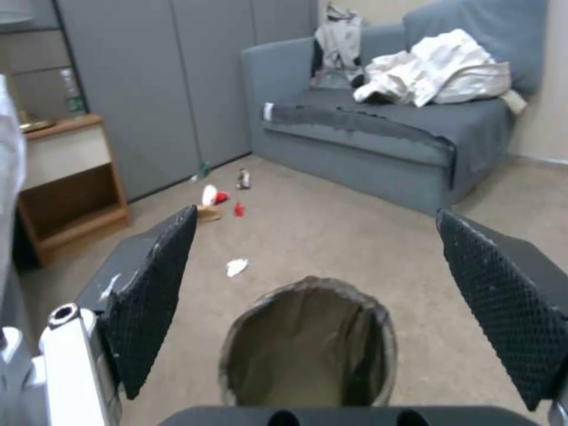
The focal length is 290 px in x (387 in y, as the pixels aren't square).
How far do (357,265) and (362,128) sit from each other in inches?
20.35

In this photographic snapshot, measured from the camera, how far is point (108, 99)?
1553mm

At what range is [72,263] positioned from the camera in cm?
127.2

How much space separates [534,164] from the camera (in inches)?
56.05

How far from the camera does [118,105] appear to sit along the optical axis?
1.585 meters

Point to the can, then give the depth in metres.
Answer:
(308, 349), 0.539 metres

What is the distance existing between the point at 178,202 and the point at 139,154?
0.335 meters

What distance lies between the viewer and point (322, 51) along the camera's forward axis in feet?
6.630

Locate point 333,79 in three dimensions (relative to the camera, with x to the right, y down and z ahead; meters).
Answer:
(0.339, -0.699, 1.944)

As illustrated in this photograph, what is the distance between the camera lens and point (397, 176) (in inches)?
48.75

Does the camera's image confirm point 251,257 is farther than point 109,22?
No

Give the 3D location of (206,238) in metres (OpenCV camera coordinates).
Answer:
(-0.344, 0.068, 1.294)

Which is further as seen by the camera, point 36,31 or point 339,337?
point 36,31

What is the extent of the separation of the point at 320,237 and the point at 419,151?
45.4cm

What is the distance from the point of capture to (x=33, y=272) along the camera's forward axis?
4.104 feet

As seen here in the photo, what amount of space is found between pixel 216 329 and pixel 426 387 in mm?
562

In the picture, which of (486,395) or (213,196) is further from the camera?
(213,196)

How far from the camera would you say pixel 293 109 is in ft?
5.268
